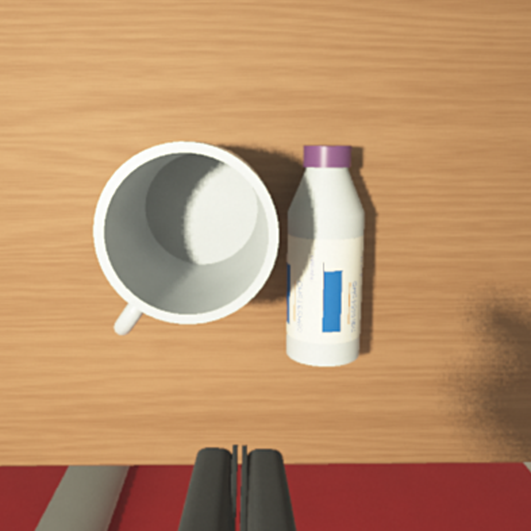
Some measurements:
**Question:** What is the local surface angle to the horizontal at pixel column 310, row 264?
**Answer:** 30 deg

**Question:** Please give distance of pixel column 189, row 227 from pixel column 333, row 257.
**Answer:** 10.3 centimeters

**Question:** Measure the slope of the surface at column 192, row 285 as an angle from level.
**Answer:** 88 deg

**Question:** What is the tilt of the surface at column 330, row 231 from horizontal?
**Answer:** 0 deg

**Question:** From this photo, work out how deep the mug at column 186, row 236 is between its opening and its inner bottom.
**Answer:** 10.3 centimeters

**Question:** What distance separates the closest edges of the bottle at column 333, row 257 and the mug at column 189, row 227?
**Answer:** 1.3 centimeters

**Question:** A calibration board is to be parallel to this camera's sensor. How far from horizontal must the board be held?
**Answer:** 13 deg

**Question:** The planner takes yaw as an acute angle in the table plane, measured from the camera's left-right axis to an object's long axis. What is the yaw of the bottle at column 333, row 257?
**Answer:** 90 deg

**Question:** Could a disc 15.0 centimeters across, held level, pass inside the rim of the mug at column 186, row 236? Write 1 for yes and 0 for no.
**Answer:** 0

